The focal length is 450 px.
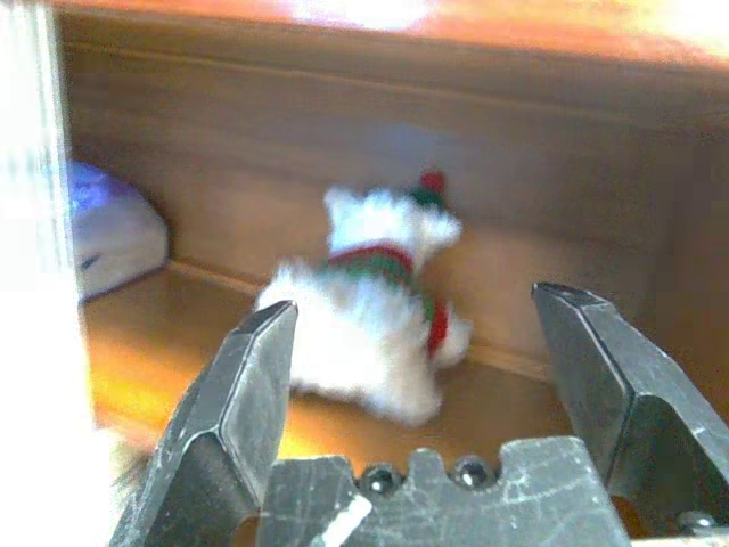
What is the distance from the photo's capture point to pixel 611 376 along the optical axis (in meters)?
0.077

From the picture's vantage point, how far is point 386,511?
6.3cm

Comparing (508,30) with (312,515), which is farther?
(508,30)

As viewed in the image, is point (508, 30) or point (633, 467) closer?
point (633, 467)

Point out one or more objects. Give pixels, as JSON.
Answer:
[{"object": "fluffy toy", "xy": [371, 300]}, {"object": "soft purple box", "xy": [108, 235]}]

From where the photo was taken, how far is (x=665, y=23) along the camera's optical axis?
3.91 inches

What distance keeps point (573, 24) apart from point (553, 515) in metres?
0.107

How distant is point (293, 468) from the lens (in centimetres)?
6.9

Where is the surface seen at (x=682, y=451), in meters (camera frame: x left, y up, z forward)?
(-0.050, -0.027, 0.067)

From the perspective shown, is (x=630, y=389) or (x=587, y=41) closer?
(x=630, y=389)

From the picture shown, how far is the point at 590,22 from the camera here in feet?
0.340

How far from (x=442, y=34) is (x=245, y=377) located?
99 millimetres

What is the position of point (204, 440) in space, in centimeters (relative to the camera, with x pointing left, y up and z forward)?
(2.5, -2.7, 7.2)

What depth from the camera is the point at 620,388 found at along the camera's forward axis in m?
0.074

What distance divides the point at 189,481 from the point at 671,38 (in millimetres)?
135

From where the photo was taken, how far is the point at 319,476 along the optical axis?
6.8cm

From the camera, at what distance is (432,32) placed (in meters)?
0.116

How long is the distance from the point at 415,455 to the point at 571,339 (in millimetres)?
46
